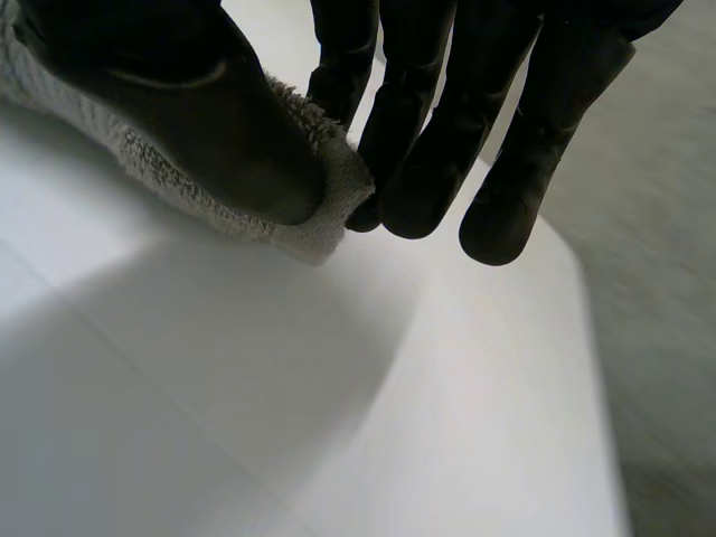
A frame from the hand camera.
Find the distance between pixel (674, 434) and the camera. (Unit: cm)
Approximately 65.6 cm.
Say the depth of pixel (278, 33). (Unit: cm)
I'd say 47.5 cm.
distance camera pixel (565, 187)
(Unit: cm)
Roughly 56.9 cm.
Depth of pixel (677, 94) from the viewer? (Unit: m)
0.486 m, roughly.
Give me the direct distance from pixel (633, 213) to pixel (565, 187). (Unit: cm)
8.8 cm
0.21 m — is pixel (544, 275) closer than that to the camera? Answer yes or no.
No.
